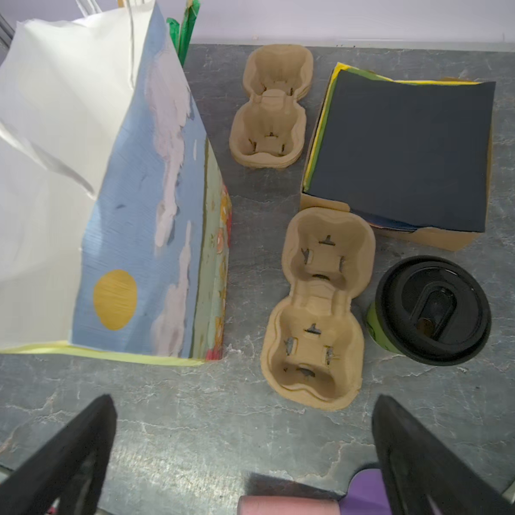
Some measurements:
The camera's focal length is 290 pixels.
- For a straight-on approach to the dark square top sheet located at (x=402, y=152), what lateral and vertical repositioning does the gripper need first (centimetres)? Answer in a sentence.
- Go 21.0 cm right and 2.2 cm up.
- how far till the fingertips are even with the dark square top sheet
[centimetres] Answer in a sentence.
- The dark square top sheet is 32.0 cm ahead.
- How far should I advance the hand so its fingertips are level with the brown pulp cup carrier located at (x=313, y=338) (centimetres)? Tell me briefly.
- 21.1 cm ahead.
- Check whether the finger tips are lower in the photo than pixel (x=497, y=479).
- No.
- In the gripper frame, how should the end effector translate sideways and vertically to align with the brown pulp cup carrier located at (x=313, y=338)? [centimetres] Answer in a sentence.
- It's 9.2 cm right and 16.9 cm down.
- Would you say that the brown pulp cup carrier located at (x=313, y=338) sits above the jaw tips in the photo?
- Yes.
